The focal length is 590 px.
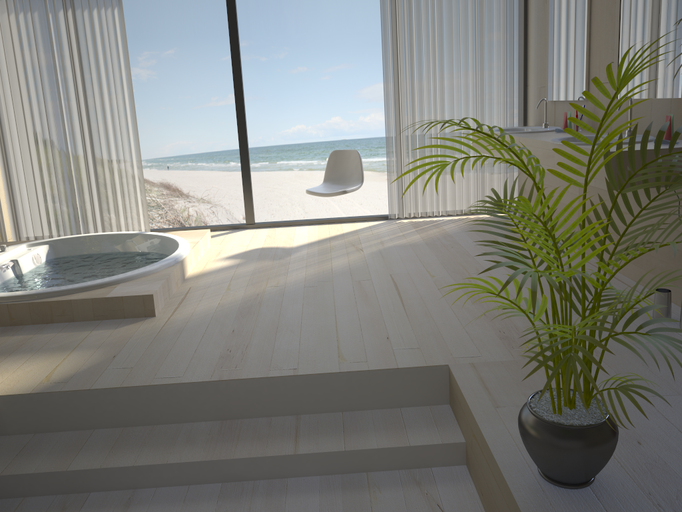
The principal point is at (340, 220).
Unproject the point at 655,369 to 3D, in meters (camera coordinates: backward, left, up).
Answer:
(-2.23, -1.19, -0.56)

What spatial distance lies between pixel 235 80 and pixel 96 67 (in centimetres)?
114

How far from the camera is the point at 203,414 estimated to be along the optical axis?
7.76 ft

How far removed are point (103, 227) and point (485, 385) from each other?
3.93m

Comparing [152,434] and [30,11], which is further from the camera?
[30,11]

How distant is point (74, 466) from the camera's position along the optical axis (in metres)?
2.12

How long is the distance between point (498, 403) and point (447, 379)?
13.5 inches

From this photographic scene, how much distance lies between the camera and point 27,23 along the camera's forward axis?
15.6ft

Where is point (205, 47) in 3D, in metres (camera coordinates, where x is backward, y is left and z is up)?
(-14.53, 3.34, 4.26)

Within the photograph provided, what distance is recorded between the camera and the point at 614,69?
3.59 metres

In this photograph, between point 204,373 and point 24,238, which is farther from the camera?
point 24,238

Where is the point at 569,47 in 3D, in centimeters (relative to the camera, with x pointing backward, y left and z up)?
(-415, -161, 122)

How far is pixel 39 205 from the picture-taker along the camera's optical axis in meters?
5.04

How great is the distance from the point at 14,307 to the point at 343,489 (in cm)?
206

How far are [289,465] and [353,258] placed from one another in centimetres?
206

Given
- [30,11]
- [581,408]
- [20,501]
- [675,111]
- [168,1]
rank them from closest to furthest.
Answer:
1. [581,408]
2. [20,501]
3. [675,111]
4. [30,11]
5. [168,1]

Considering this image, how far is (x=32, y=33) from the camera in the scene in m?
4.81

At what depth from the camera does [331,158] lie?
493cm

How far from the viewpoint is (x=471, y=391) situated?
2148mm

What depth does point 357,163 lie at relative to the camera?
4.82m

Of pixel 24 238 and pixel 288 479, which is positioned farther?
pixel 24 238

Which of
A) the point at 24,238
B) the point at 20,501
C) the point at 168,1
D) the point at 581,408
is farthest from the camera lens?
the point at 168,1

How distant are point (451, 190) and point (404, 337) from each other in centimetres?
272
